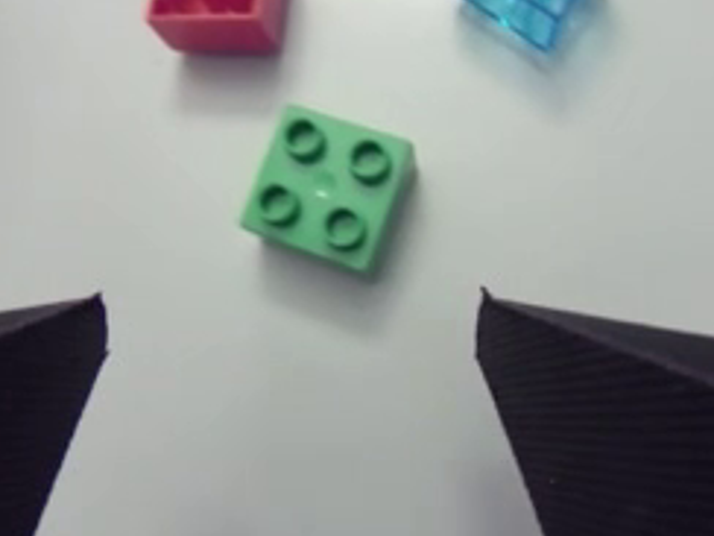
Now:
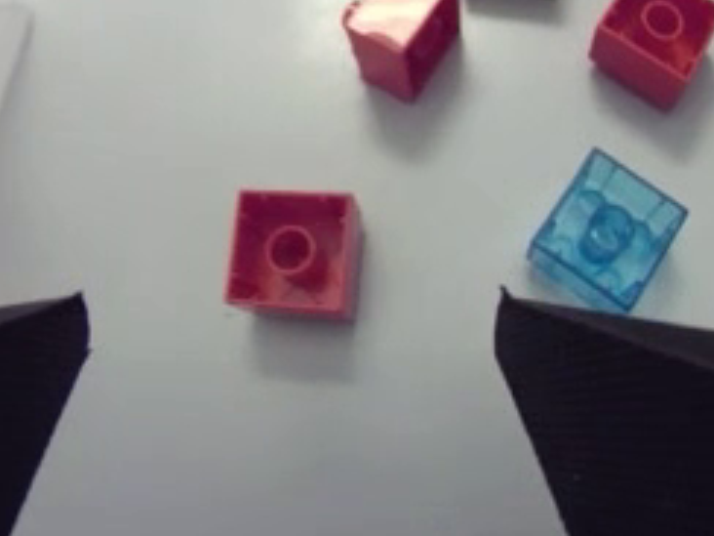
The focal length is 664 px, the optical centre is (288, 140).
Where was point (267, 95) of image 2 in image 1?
out of view
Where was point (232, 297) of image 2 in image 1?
[154, 16]
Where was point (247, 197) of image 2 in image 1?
out of view
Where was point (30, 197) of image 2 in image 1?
out of view
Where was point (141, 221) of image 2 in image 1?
out of view
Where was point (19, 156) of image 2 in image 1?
out of view
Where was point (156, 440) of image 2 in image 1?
[80, 194]
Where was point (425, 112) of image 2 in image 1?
out of view
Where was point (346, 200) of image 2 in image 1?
out of view
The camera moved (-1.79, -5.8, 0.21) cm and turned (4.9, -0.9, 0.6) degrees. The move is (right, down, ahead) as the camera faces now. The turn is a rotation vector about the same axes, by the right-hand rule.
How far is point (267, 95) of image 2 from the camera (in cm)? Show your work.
Same point in image 1: out of view, so can't triangulate
Depth by eye ≈ 21.7 cm
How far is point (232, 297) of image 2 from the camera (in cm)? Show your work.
Same point in image 1: (154, 16)
Lens distortion: small
With the camera's turn undone = (154, 16) rotated by (-4.9, 0.9, -0.6) degrees = (165, 76)
Parallax in y = 76 - 297 = -221 px
Pixels from centre = 76 - 140 = -64 px
Depth = (focal length * move down - pixels from centre * move ahead) / parallax = (664 * (-5.8) - (-64) * 0.21) / (-221) = (-3851.2 - (-13.44)) / (-221) = -3837.76 / (-221) = 17.4 cm
